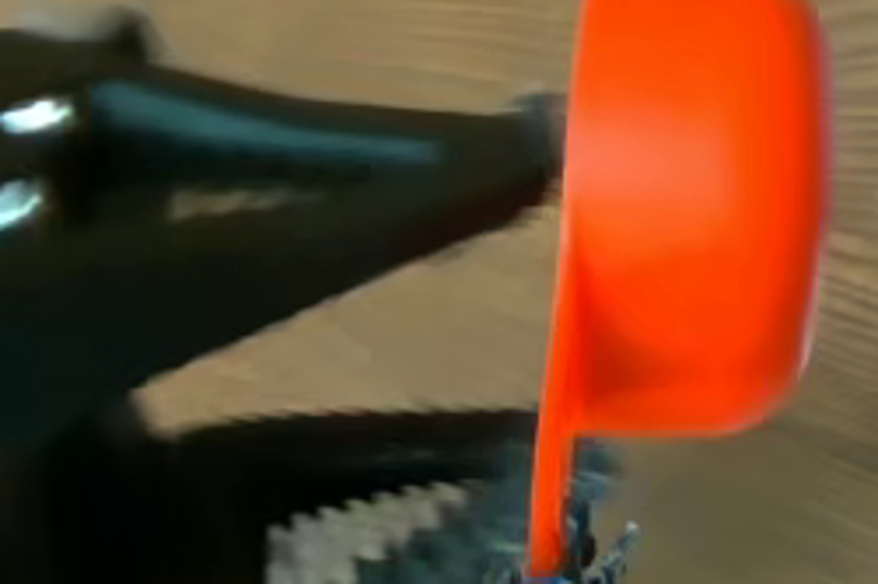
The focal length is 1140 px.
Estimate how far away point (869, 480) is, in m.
0.421
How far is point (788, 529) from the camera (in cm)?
44.1
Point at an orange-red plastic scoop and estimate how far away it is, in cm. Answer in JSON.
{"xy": [701, 71], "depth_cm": 10.8}
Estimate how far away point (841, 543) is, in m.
0.425
